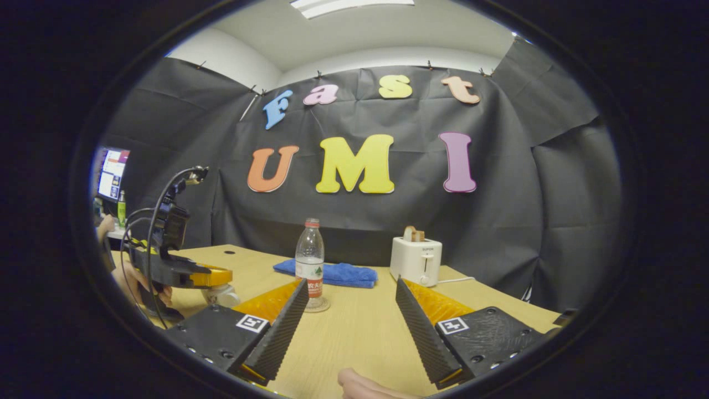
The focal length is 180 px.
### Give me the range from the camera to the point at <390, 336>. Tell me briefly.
About 233 millimetres from the camera.

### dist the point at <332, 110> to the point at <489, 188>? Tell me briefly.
Roughly 941 millimetres.

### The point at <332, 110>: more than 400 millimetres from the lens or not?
Yes

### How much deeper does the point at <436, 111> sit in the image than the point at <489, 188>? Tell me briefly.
128 millimetres more distance.

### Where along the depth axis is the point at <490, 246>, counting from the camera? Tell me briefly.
570 millimetres.

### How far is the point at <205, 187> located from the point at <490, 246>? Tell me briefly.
Around 1700 millimetres, point to point.

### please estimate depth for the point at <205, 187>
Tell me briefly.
Estimated at 912 millimetres.

